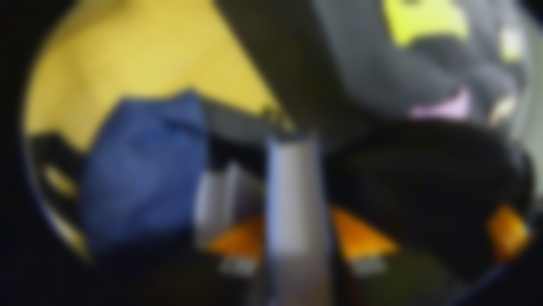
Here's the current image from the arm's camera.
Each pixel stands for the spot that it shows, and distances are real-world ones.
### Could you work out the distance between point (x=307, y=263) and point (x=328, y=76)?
Roughly 42.3 cm.

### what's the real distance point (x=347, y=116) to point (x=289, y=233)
Roughly 46.3 cm.

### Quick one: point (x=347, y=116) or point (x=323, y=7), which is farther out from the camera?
Point (x=347, y=116).

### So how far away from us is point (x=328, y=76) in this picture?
Roughly 38.5 cm.

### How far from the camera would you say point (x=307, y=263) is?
Roughly 9.5 cm.

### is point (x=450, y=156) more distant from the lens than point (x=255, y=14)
No.

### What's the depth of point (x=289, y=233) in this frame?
Roughly 11.0 cm.

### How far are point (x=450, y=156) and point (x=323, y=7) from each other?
Roughly 36.4 cm.

